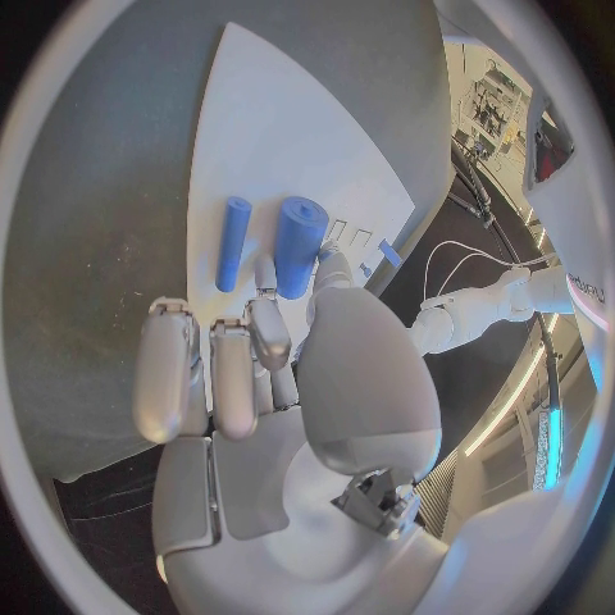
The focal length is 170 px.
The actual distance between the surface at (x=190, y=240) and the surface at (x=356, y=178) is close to 14.3 centimetres.
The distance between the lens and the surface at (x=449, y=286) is 55.2 centimetres.
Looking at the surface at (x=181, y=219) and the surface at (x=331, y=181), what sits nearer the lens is the surface at (x=181, y=219).
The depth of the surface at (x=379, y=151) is 13.4 centimetres.
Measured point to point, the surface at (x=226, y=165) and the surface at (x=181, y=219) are 3.5 centimetres apart.
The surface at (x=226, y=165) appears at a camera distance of 7.3 centimetres.
